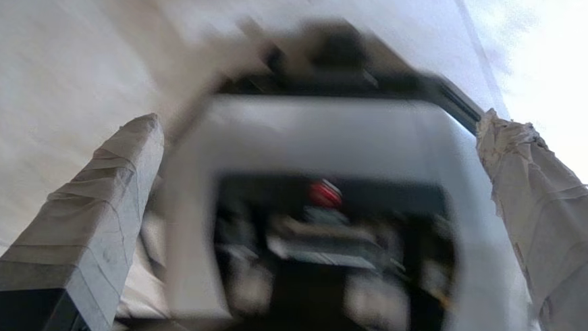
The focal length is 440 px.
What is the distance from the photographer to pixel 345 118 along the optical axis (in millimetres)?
445

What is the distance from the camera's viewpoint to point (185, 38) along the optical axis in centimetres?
70.2

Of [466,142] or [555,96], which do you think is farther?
[555,96]

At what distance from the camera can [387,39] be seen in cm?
63.5

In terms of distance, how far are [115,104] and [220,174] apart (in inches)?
15.82

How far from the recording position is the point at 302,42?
666 mm

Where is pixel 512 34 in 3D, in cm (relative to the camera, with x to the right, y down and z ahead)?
(30.3, -18.2, 59.8)

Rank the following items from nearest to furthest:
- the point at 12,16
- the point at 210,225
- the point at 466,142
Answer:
the point at 466,142, the point at 210,225, the point at 12,16

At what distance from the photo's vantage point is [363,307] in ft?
1.458

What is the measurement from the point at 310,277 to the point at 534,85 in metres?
0.437

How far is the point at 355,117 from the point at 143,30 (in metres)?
0.448

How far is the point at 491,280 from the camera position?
527 mm

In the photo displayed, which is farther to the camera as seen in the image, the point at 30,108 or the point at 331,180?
the point at 30,108

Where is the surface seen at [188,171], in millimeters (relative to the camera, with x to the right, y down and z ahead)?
(-130, 7, 532)

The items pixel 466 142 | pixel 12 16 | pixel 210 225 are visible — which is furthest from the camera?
pixel 12 16

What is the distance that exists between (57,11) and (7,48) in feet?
0.500

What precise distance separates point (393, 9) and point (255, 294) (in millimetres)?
426

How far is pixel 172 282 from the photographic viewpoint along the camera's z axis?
2.091 feet

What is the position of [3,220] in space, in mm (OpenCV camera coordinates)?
(-735, 139, 1090)

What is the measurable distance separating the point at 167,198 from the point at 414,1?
16.91 inches

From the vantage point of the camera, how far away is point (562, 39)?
589mm

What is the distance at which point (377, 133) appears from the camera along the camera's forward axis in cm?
44.5

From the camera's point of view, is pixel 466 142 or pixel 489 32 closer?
pixel 466 142
